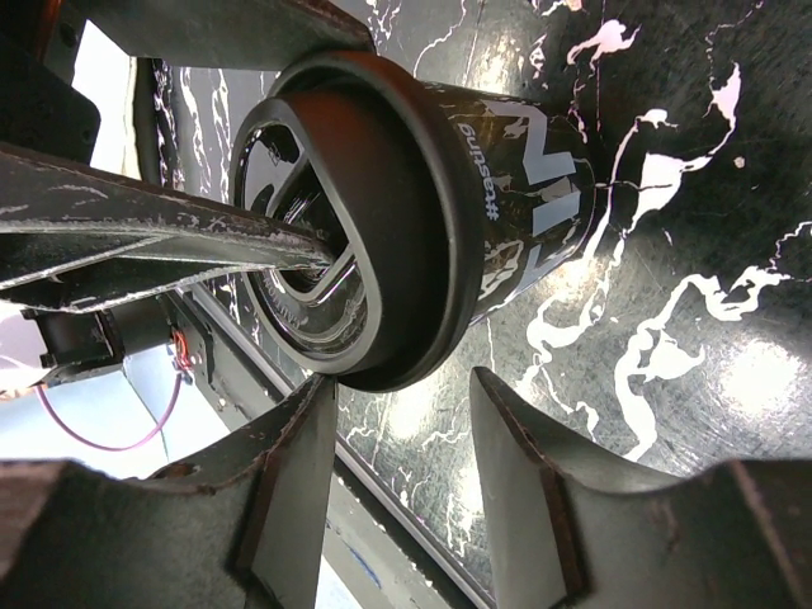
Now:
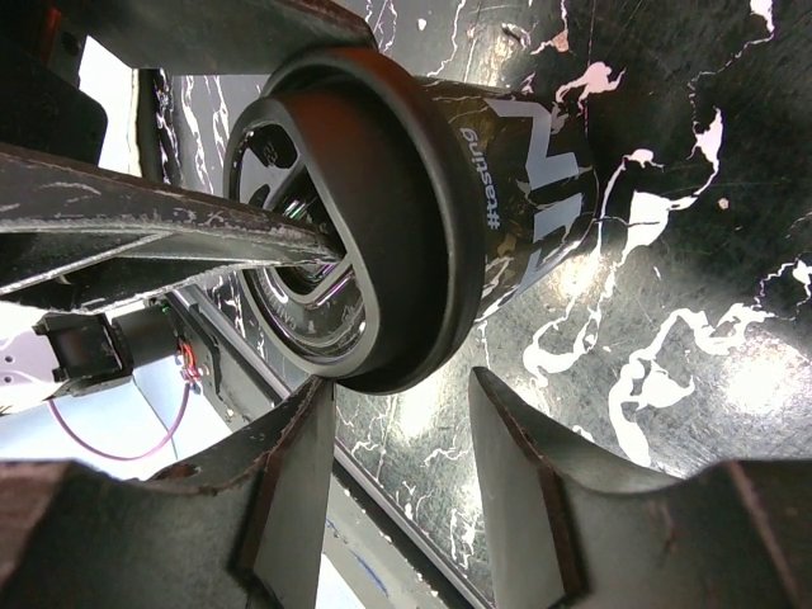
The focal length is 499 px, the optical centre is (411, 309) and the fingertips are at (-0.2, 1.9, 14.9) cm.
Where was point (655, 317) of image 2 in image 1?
[665, 285]
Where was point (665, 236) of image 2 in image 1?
[677, 199]
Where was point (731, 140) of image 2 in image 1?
[749, 95]
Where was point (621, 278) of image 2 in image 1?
[630, 245]
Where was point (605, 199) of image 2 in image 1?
[616, 163]
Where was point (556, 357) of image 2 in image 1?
[561, 330]
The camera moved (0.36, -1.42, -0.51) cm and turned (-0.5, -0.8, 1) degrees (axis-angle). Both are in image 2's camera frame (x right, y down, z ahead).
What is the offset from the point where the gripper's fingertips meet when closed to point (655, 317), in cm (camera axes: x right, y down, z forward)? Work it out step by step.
Same point in image 1: (665, 285)
Lens distortion: small
Without the rotation = (665, 285) rotated by (0.5, 0.8, -1) degrees = (673, 276)
Disparity in y = 276 - 317 = -41 px
Pixels from centre = 276 - 309 = -33 px
Depth = (focal length * move down - pixels from centre * move ahead) / disparity = (499 * (-1.42) - (-33) * (-0.51)) / (-41) = (-708.58 - 16.83) / (-41) = -725.41 / (-41) = 17.7 cm
Right of the camera = (x - centre x) * depth / focal length = (655 - 411) * 17.7 / 499 = 8.7 cm
Down from the camera = (y - centre y) * depth / focal length = (317 - 309) * 17.7 / 499 = 0.3 cm
Offset = (right, down, depth) - fingertips = (8.7, 0.3, 17.7) - (-0.2, 1.9, 14.9) = (8.9, -1.6, 2.8) cm
Would closing now pinch that exact spot? no
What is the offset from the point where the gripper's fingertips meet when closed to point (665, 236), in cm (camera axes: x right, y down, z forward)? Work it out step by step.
Same point in image 1: (677, 199)
Lens distortion: small
Without the rotation = (677, 199) rotated by (0.5, 0.8, -1) degrees = (685, 189)
Disparity in y = 189 - 236 = -47 px
Pixels from centre = 189 - 309 = -120 px
Depth = (focal length * move down - pixels from centre * move ahead) / disparity = (499 * (-1.42) - (-120) * (-0.51)) / (-47) = (-708.58 - 61.2) / (-47) = -769.78 / (-47) = 16.4 cm
Right of the camera = (x - centre x) * depth / focal length = (665 - 411) * 16.4 / 499 = 8.3 cm
Down from the camera = (y - centre y) * depth / focal length = (236 - 309) * 16.4 / 499 = -2.4 cm
Offset = (right, down, depth) - fingertips = (8.3, -2.4, 16.4) - (-0.2, 1.9, 14.9) = (8.5, -4.3, 1.5) cm
Would closing now pinch that exact spot? no
